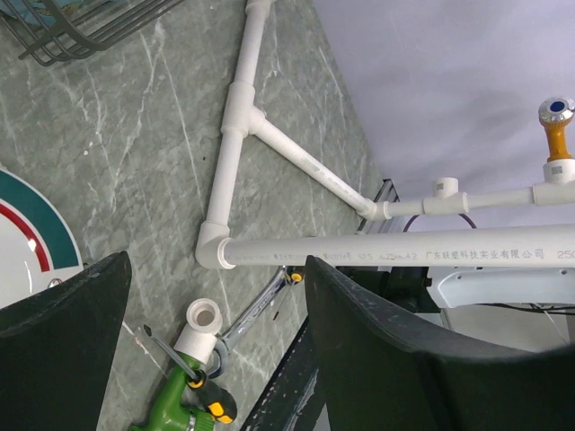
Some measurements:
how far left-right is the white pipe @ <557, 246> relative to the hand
Roughly 19.0 cm right for the white pipe @ <557, 246>.
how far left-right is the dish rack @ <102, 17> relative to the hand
Roughly 12.7 cm left for the dish rack @ <102, 17>.
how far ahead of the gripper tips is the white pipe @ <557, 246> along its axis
Something like 4.6 cm.
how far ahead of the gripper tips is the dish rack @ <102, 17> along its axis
About 31.8 cm along the axis.
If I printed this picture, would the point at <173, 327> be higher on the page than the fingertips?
No.
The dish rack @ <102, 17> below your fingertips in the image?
No.
